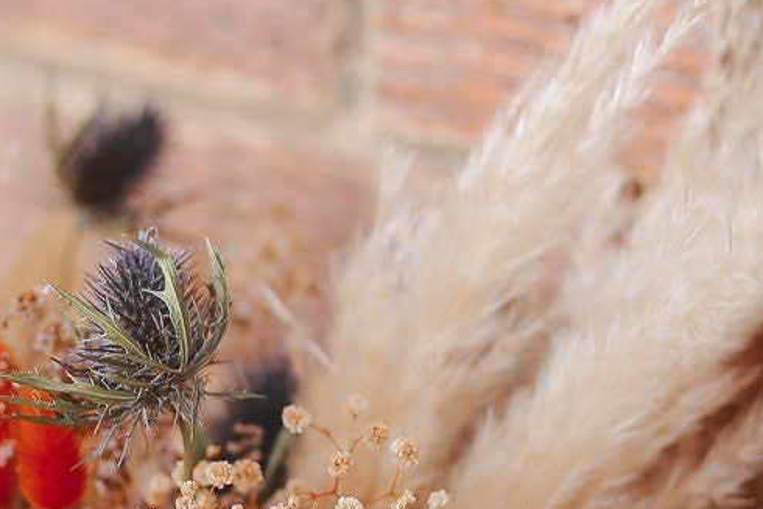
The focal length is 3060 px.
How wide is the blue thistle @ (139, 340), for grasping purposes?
Around 40 millimeters

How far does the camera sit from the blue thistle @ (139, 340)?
Around 726 millimeters

